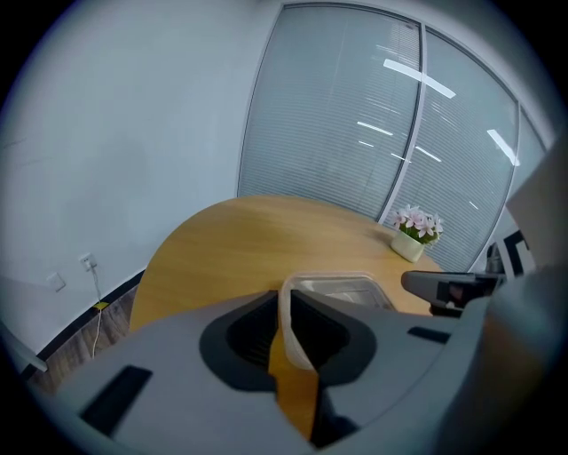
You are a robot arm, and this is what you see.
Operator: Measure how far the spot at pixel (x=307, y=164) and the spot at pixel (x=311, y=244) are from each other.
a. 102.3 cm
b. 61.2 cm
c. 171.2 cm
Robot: b. 61.2 cm
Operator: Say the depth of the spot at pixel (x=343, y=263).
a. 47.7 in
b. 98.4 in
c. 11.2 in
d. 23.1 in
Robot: c. 11.2 in
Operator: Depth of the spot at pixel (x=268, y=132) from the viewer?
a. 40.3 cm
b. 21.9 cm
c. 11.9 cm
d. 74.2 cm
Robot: d. 74.2 cm
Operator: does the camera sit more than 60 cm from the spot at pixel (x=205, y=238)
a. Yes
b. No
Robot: b. No
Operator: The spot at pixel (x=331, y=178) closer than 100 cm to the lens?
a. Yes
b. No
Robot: a. Yes
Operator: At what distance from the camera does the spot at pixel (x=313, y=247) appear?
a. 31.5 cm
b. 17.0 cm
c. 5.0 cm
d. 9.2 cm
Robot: a. 31.5 cm
